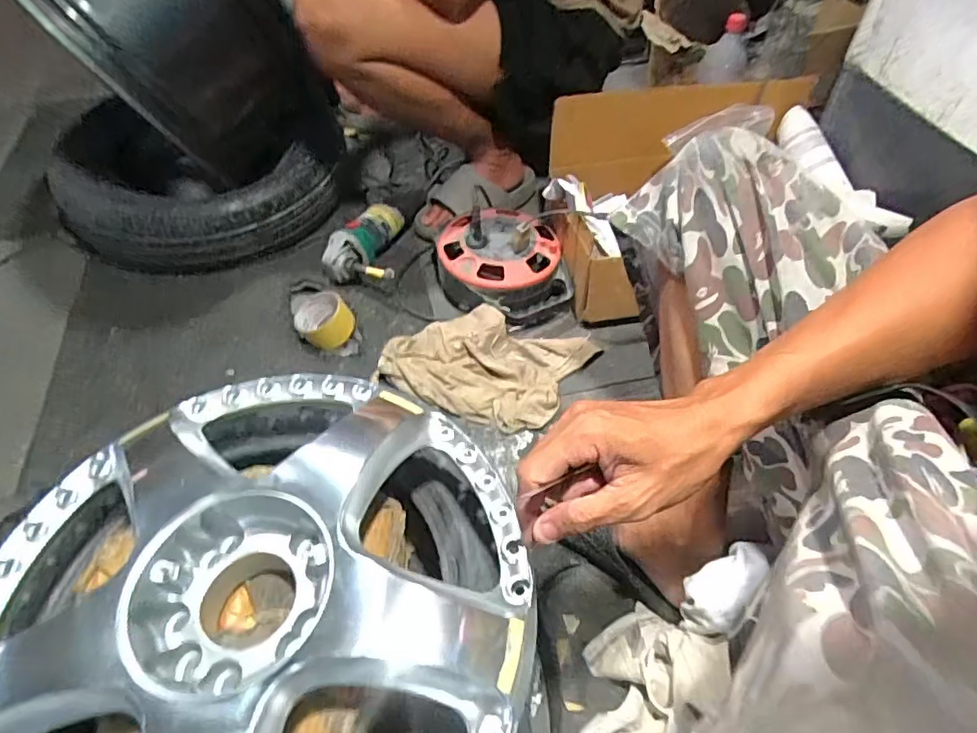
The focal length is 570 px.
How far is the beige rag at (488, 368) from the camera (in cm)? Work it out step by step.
Opposite edges: (383, 347), (560, 404)
Actual size ≈ 28.2 cm
Size in the image = √((560 - 383)² + (404 - 347)²) = 186 px
Depth = focal length · actual size / size in the image = 570 · 28.2 / 186 = 86.4 cm
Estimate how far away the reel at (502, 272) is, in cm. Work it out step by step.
Opposite edges: (437, 275), (565, 275)
Actual size ≈ 21.3 cm
Size in the image = 565 - 437 = 128 px
Depth = focal length · actual size / size in the image = 570 · 21.3 / 128 = 94.9 cm
